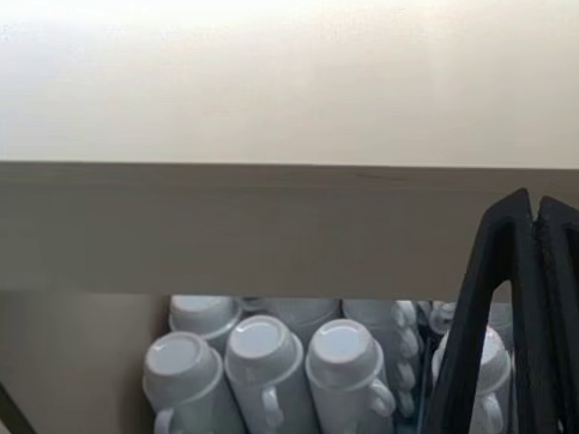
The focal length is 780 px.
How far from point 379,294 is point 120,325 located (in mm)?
378

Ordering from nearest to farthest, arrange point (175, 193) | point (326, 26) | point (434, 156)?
point (434, 156), point (175, 193), point (326, 26)

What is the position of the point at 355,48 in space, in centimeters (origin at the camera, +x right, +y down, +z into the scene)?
(4.1, -10.2, 48.0)

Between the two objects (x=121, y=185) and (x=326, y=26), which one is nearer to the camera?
(x=121, y=185)

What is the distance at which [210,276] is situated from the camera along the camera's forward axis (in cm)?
46.6

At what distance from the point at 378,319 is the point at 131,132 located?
39.1 cm

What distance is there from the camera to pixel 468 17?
0.49 m

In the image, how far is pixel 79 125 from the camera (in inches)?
17.83

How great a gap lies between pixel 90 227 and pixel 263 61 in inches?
5.32

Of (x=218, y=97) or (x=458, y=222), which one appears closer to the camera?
(x=458, y=222)

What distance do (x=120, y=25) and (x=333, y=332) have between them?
1.106 feet

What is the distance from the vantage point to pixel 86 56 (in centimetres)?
51.6

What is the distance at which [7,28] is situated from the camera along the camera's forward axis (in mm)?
565

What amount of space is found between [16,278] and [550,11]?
0.37m

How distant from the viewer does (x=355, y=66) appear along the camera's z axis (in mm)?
462

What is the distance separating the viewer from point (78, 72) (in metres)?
0.50

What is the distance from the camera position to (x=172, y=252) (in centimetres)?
45.7

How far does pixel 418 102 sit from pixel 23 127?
0.21 m

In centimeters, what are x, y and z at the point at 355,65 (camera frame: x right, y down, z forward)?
(4.0, -8.9, 46.4)

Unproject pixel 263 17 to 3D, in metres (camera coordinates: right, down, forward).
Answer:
(-0.014, -0.129, 0.528)

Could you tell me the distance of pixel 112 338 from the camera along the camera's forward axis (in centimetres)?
74.7

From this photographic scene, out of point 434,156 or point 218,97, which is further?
point 218,97

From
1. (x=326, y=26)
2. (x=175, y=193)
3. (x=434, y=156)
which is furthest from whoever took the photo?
(x=326, y=26)
